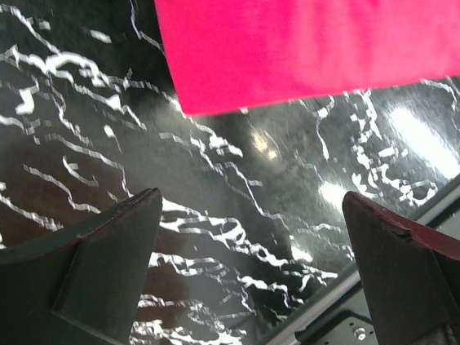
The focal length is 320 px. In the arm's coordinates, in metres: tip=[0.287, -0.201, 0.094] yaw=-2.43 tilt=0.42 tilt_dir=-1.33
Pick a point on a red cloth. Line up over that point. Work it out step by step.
Red cloth: at (259, 32)
Where the gripper would land: (229, 129)
Offset right in the image ≈ 0.013 m
Offset up in the image ≈ 0.068 m
Image right, in the arm's axes = (cos(yaw), sin(yaw)) = (cos(-2.43), sin(-2.43)) = (-0.757, -0.653)
Image up, in the arm's axes = (-sin(yaw), cos(yaw)) = (0.653, -0.757)
Move = offset right × image right + offset up × image up = 0.013 × (-0.757, -0.653) + 0.068 × (0.653, -0.757) = (0.035, -0.060) m
Goal = tip + move = (0.287, -0.201) + (0.035, -0.060) = (0.322, -0.261) m
Length of the move = √(0.035² + (-0.060)²) = 0.069 m
Lined up before moving (within 0.02 m)? 0.069 ≥ 0.02, so no
